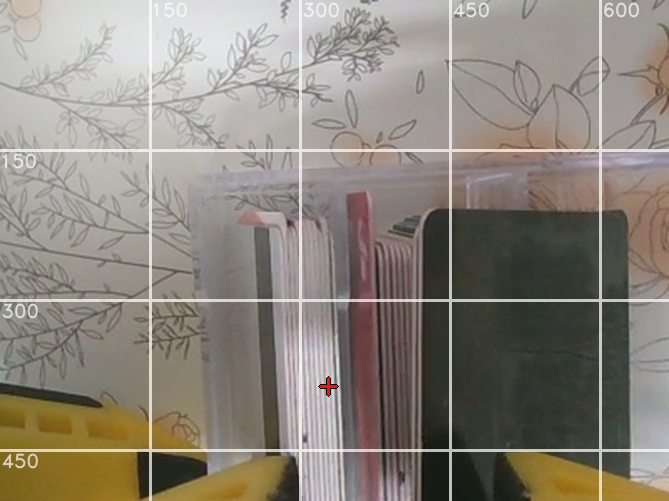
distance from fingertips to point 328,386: 0.028 m.
